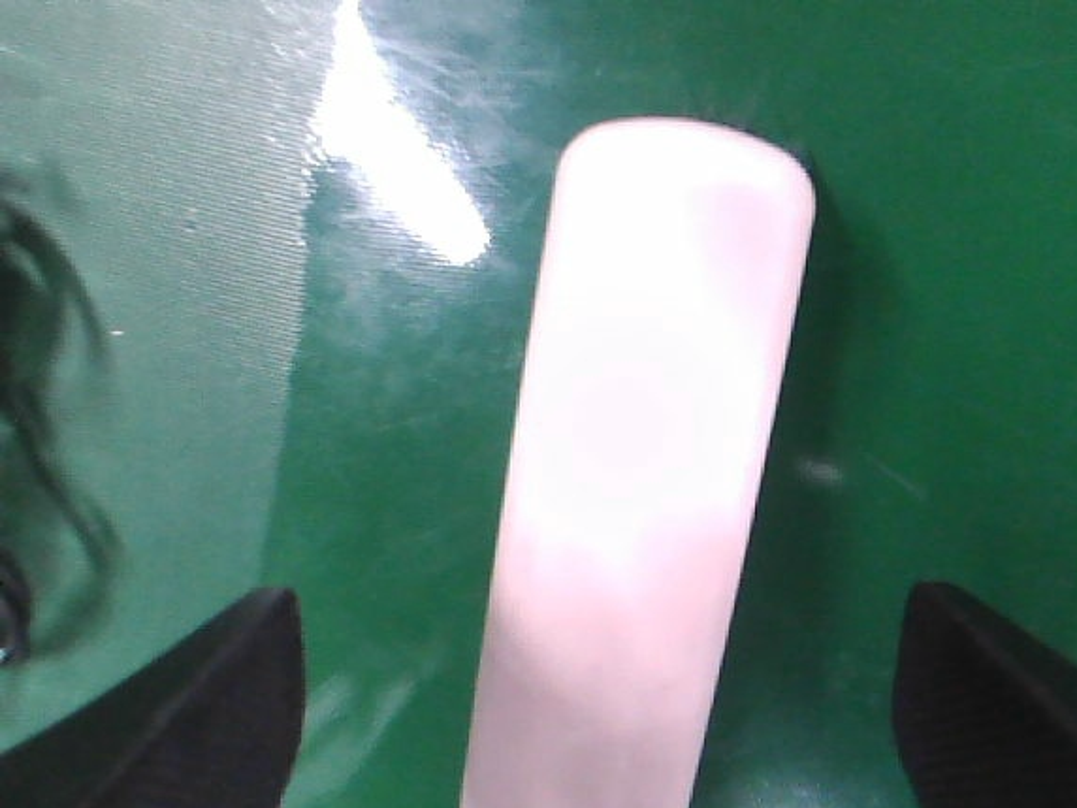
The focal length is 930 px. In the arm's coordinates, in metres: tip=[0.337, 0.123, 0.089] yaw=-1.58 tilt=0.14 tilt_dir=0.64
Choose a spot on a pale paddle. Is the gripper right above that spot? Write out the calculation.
Pale paddle: at (641, 473)
Where the gripper would land: (614, 576)
Offset right in the image: about 0.004 m
Offset up in the image: about 0.016 m
Image right, in the arm's axes = (cos(yaw), sin(yaw)) = (cos(-1.58), sin(-1.58)) = (-0.009, -1.000)
Image up, in the arm's axes = (-sin(yaw), cos(yaw)) = (1.000, -0.009)
Move = offset right * image right + offset up * image up = 0.004 * (-0.009, -1.000) + 0.016 * (1.000, -0.009) = (0.016, -0.004) m
Goal = tip + move = (0.337, 0.123) + (0.016, -0.004) = (0.353, 0.119) m
Length of the move = sqrt(0.016^2 + (-0.004)^2) = 0.016 m
Lined up (within 0.02 m)? 0.016 < 0.02, so yes
